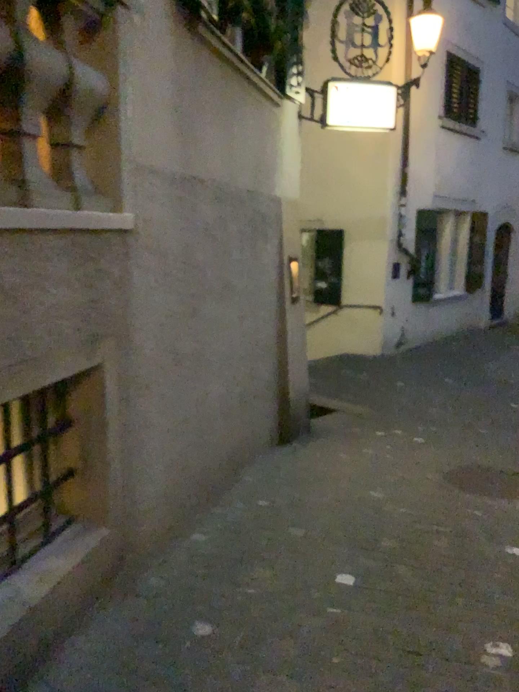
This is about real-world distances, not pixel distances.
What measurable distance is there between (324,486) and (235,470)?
66 cm

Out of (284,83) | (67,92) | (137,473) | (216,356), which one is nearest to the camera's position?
(67,92)

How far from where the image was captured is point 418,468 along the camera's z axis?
15.2 feet

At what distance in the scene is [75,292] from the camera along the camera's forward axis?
2.02 metres

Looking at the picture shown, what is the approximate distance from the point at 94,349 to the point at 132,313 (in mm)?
331

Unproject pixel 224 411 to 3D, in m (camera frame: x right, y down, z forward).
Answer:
(-0.23, 0.49, 3.89)

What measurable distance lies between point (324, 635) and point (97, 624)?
89cm

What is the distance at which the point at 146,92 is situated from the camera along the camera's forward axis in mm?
2445

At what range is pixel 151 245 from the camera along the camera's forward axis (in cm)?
260

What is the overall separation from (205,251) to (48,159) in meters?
1.32

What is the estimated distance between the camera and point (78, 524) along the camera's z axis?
2275 millimetres

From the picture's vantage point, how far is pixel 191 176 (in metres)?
3.05

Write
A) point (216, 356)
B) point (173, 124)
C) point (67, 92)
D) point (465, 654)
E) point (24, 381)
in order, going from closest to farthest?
1. point (24, 381)
2. point (67, 92)
3. point (465, 654)
4. point (173, 124)
5. point (216, 356)

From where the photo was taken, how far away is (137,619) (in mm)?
2291

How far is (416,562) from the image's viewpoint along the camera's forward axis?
297 centimetres

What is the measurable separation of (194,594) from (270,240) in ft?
9.93

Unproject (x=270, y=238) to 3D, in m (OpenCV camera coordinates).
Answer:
(0.10, -0.84, 4.80)

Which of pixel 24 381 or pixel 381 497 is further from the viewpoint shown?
pixel 381 497

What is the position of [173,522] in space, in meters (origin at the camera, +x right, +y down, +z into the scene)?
(-0.45, 0.97, 3.06)

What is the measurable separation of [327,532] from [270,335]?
206cm

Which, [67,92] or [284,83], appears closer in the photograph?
[67,92]

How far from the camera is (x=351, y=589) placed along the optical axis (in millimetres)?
2641

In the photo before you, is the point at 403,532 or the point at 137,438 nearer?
the point at 137,438
